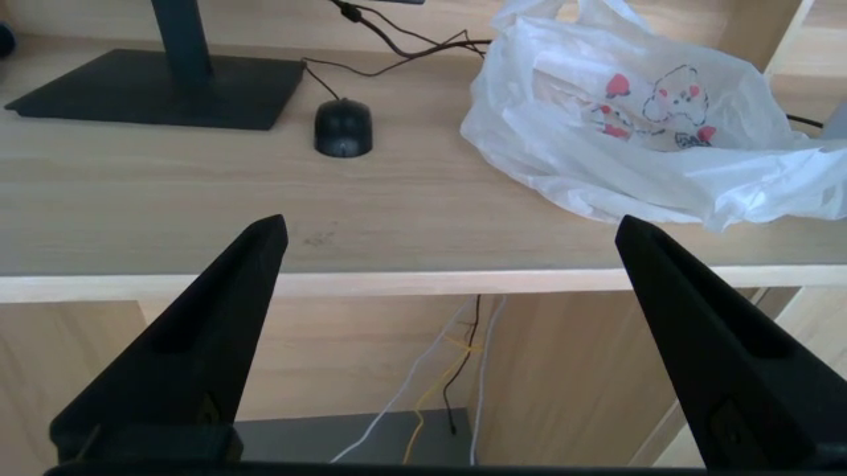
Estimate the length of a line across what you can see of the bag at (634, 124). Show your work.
True size ≈ 28.2 cm
Edges: (489, 52), (823, 219)
Apparent size = sqrt((823 - 489)^2 + (219 - 52)^2) = 373 px
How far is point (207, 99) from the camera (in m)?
0.428
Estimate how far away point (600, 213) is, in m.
0.311
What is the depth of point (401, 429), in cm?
112.0
